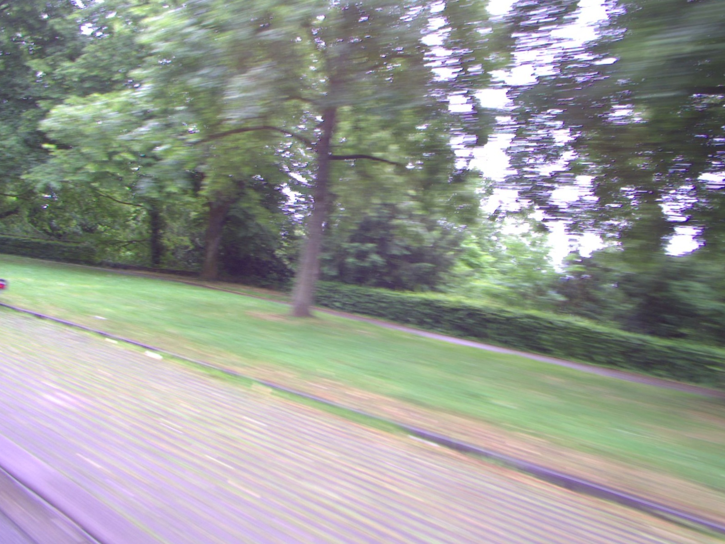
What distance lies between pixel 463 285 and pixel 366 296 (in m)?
3.98

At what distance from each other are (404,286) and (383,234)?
3.01 m

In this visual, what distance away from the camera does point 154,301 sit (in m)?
10.9

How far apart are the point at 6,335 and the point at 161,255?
25.7m

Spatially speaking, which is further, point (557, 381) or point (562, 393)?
point (557, 381)

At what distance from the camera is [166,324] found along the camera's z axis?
8.14 m

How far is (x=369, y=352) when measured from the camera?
296 inches

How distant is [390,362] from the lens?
6.86 meters

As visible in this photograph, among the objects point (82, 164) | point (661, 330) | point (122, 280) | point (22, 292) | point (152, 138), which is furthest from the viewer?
point (122, 280)

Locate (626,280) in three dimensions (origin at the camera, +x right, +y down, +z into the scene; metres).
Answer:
(9.06, 0.30, 15.11)

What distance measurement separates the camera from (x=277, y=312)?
12.9 metres

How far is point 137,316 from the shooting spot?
28.4 ft

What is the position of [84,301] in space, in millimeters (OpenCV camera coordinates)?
(-6052, 621, 9873)

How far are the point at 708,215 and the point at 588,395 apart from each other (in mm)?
5604

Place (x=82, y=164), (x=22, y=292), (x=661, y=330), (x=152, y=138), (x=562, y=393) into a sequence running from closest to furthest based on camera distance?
(x=562, y=393) → (x=152, y=138) → (x=22, y=292) → (x=661, y=330) → (x=82, y=164)

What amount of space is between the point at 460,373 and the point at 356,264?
12.2m

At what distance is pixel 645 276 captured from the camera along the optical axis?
42.5ft

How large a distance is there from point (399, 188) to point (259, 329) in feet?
21.4

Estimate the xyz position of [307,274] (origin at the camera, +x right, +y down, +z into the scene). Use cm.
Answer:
(-129, 5, 1062)

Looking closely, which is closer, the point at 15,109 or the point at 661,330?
the point at 661,330

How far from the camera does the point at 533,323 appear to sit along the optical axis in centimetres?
1449

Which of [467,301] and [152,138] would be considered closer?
[152,138]

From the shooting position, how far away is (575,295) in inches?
698
